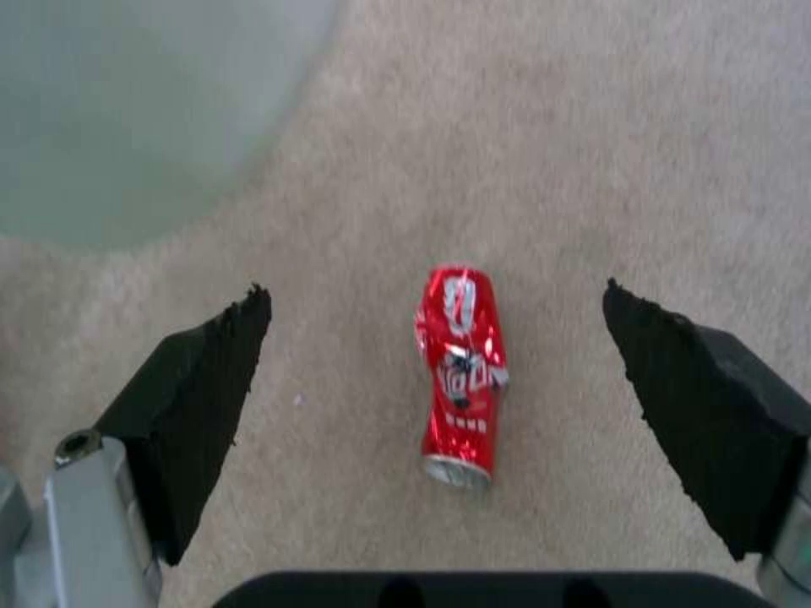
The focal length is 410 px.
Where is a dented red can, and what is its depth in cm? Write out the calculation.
Position in the image: (459, 376)
Endpoints: (432, 377), (507, 373)
Size in the image = √((507 − 432)² + (377 − 373)²) = 75 px
Actual size ≈ 6.1 cm
Depth = focal length × actual size / size in the image = 410 × 6.1 / 75 = 33.3 cm
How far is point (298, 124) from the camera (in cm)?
53.6
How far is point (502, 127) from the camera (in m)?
0.47
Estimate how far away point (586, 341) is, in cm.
35.5
